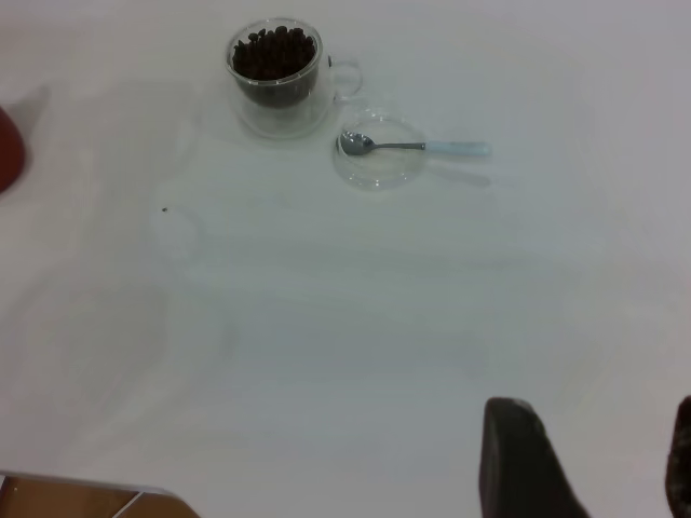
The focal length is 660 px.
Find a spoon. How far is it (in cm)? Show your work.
Position in the image: (356, 145)
Opposite edges: (340, 143), (489, 144)
Size in the image = √((489 - 340)² + (144 - 143)²) = 149 px
True size ≈ 13.6 cm
Distance from the camera = focal length · true size / size in the image = 660 · 13.6 / 149 = 60.2 cm
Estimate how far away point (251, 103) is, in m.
0.64
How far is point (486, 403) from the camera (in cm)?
47.7
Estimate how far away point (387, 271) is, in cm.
53.8
